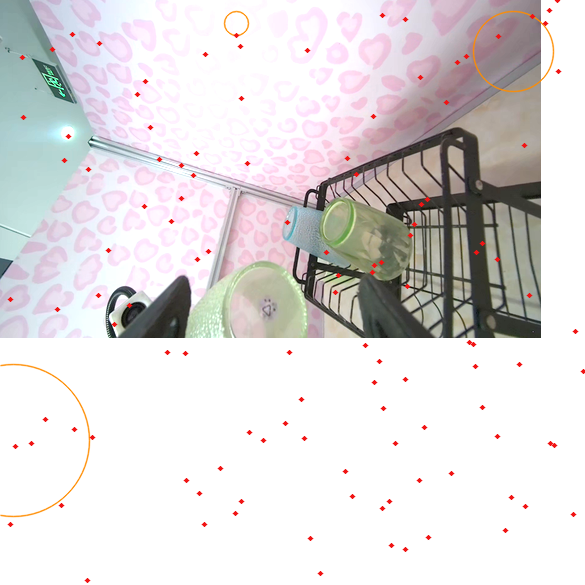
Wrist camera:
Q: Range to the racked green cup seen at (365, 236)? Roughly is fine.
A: approx. 24 centimeters
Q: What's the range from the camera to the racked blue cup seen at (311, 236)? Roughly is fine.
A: approx. 33 centimeters
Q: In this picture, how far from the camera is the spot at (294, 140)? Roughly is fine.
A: approx. 64 centimeters
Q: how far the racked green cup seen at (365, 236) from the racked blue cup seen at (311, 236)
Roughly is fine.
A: approx. 11 centimeters
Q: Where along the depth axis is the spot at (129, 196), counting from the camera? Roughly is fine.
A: approx. 75 centimeters
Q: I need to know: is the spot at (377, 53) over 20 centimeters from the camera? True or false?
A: true
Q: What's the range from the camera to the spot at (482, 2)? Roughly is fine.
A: approx. 32 centimeters
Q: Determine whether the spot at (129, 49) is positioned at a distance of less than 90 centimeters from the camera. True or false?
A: true
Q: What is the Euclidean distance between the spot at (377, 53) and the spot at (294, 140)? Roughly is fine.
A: approx. 30 centimeters
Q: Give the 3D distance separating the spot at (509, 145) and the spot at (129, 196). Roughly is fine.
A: approx. 101 centimeters
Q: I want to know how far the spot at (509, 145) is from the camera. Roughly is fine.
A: approx. 35 centimeters
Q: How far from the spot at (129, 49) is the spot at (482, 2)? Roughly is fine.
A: approx. 69 centimeters
